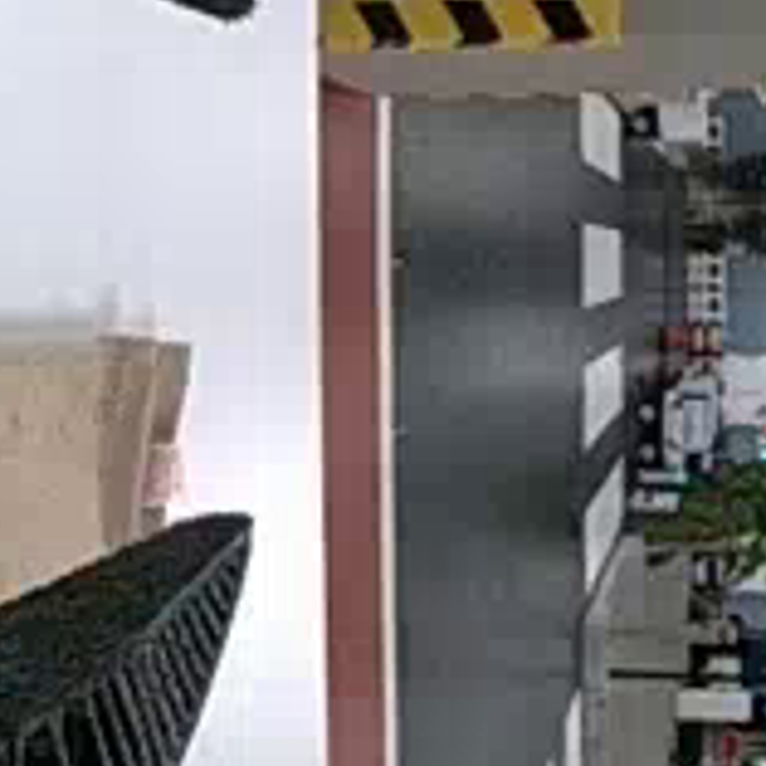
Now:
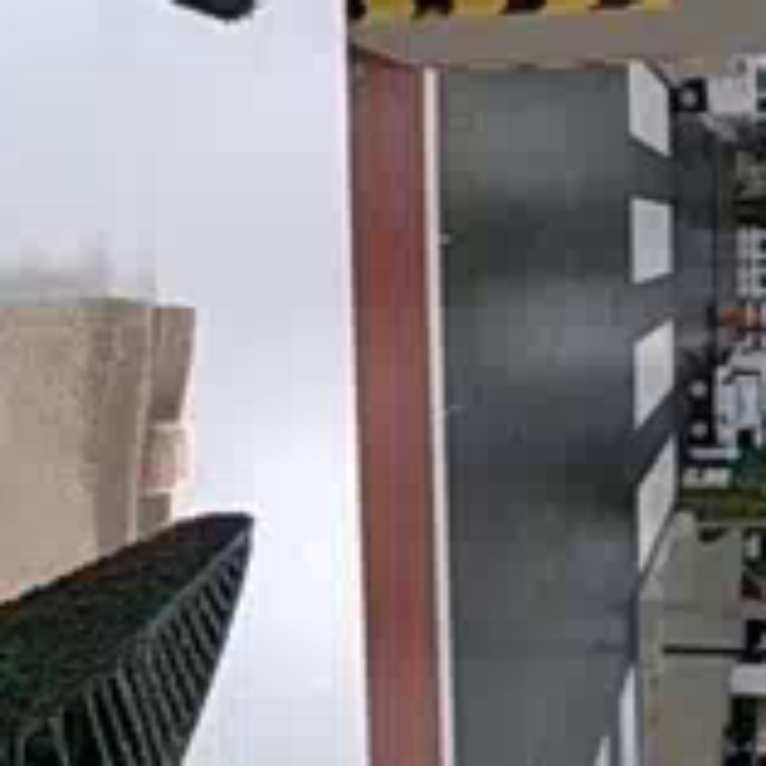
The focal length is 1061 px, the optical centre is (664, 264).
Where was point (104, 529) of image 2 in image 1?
[101, 541]
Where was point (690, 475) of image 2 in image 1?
[638, 499]
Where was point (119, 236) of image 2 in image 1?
[124, 284]
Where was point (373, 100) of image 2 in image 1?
[332, 124]
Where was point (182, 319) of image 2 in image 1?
[180, 354]
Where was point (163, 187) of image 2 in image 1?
[158, 240]
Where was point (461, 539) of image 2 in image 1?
[407, 560]
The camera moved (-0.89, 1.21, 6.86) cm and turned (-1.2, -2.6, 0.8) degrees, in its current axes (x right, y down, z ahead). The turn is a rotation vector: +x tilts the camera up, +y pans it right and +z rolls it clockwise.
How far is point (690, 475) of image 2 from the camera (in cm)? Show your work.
Match in image 1: (638, 499)
Lens distortion: small
With the camera's turn undone = (638, 499) rotated by (1.2, 2.6, -0.8) degrees = (689, 476)
Parallax in x = 689 - 690 = -1 px, too small to triangulate
Depth ≈ 902.4 cm
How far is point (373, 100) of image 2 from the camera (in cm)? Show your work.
Match in image 1: (332, 124)
Lens distortion: small
With the camera's turn undone = (332, 124) rotated by (1.2, 2.6, -0.8) degrees = (381, 108)
Parallax in x = 381 - 373 = 8 px, too small to triangulate
Depth ≈ 265.2 cm
